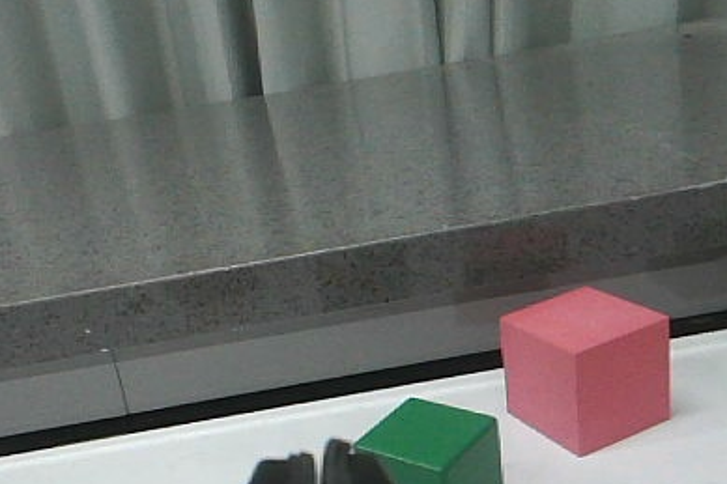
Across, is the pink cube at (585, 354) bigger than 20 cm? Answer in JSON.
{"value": false}
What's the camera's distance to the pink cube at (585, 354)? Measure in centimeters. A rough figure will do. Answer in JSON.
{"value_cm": 44}
